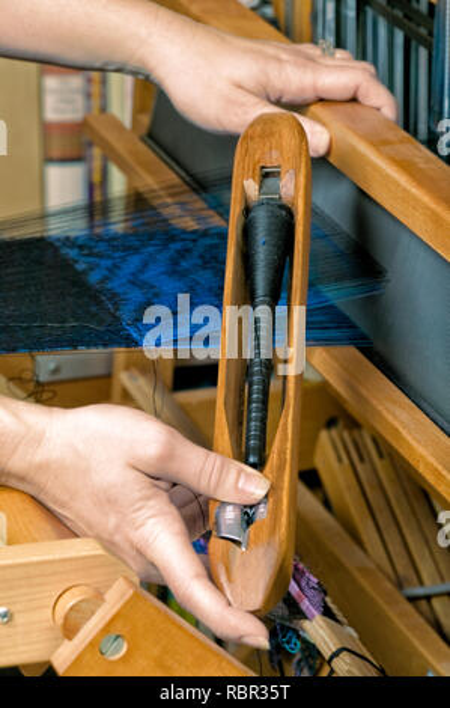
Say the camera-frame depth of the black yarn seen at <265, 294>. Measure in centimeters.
89 cm.
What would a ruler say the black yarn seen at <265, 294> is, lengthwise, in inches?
6 in.
